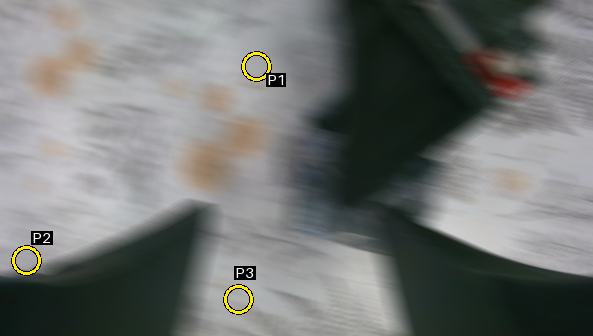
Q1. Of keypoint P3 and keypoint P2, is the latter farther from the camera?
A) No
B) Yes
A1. B

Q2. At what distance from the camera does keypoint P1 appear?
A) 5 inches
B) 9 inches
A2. B

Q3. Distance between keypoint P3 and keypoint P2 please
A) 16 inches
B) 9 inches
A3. B

